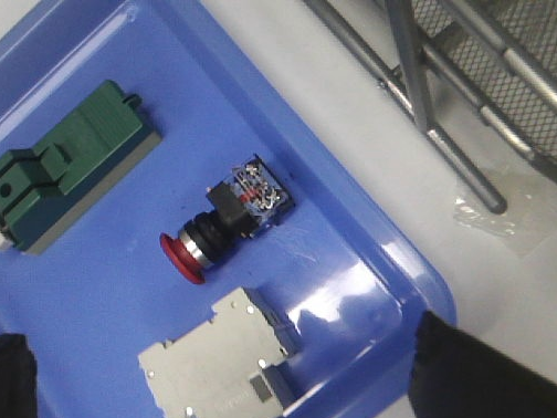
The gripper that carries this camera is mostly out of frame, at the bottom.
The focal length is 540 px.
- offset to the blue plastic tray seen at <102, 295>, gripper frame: 7.3 centimeters to the left, 7.8 centimeters down and 21.1 centimeters forward
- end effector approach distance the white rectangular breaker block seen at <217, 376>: 13.9 centimeters
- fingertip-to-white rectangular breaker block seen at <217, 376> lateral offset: 0.1 centimeters to the left
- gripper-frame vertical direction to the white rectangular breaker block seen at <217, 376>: down
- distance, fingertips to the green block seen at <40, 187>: 23.1 centimeters
